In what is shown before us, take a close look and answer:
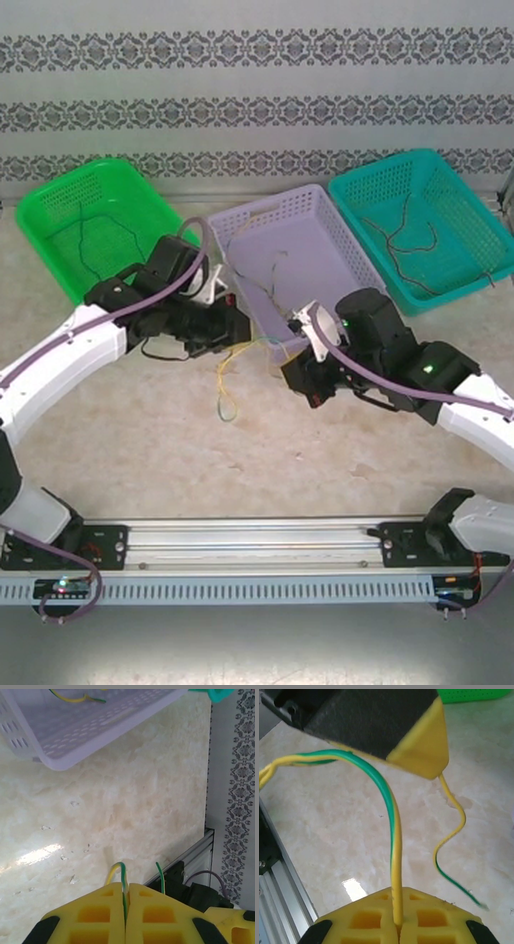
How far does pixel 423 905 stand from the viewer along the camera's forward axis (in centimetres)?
7.2

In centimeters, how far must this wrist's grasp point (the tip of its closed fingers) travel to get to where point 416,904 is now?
2.1

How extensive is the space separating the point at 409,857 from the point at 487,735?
23.6 cm

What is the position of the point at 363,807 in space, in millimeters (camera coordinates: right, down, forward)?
(-40, -16, 371)

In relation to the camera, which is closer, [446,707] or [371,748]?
[371,748]

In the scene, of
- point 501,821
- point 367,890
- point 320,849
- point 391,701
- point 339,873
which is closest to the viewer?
point 391,701

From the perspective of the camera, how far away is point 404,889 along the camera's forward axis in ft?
0.28

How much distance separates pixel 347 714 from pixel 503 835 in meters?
0.26

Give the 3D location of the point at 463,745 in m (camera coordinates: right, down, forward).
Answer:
(0.130, -0.119, 0.343)

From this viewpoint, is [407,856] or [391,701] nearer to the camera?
[391,701]

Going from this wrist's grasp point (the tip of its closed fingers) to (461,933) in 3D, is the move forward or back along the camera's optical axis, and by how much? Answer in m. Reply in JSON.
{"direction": "back", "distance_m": 0.037}

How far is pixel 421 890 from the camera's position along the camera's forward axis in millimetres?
284

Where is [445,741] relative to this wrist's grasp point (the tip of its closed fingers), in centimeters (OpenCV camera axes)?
(2.3, -7.3, 0.9)

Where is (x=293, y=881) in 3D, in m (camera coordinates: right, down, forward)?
(-0.160, 0.113, 0.368)

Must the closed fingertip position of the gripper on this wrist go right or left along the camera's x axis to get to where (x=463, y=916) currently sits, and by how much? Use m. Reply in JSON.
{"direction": "right", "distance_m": 0.018}

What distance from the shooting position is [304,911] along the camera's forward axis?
33.6cm

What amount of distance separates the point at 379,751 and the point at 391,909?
6.3cm

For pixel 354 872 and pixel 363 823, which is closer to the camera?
pixel 354 872

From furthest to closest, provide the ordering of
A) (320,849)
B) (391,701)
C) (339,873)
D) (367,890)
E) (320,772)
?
(320,772)
(320,849)
(339,873)
(367,890)
(391,701)

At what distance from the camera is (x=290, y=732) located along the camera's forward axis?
1.778ft

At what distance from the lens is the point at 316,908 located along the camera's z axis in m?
0.33

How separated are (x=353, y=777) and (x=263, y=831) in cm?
20.9

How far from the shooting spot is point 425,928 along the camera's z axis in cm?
5.9

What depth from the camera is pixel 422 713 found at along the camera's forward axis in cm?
8.8

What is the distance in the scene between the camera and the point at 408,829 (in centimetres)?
32.5

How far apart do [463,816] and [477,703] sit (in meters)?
0.22
